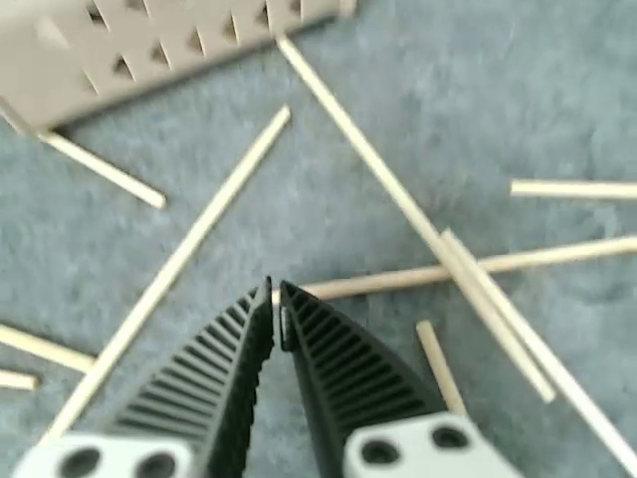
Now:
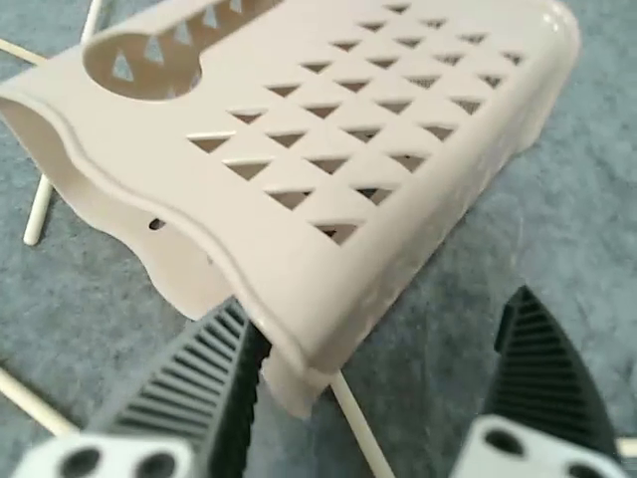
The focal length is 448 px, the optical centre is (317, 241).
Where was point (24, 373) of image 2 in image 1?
[87, 147]
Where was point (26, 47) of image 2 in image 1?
out of view
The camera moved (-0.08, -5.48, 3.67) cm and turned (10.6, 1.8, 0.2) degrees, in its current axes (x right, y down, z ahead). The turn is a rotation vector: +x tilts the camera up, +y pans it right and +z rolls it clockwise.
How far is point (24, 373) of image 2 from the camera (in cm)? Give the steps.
Same point in image 1: (87, 147)
Lens distortion: small
With the camera's turn undone = (87, 147) rotated by (-10.6, -1.8, -0.2) degrees = (74, 231)
Parallax in y = 231 - 373 = -142 px
Pixels from centre = 231 - 241 = -10 px
Depth = (focal length * move down - pixels from centre * move ahead) / parallax = (448 * (-5.48) - (-10) * 3.67) / (-142) = (-2455.04 - (-36.7)) / (-142) = -2418.34 / (-142) = 17.0 cm
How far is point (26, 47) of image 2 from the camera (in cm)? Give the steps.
Same point in image 1: out of view, so can't triangulate
Depth ≈ 27.7 cm
